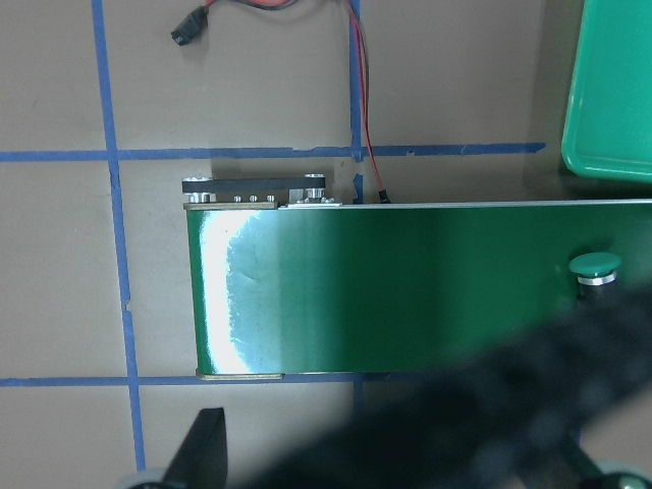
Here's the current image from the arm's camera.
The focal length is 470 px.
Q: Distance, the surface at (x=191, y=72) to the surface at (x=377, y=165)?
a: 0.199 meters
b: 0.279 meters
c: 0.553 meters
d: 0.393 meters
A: a
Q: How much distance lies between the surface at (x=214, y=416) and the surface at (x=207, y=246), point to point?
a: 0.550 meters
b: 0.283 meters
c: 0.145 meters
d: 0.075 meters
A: b
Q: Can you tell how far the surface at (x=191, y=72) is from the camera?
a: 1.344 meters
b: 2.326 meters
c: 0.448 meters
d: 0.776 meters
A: c
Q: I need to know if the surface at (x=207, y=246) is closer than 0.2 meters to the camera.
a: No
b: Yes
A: a
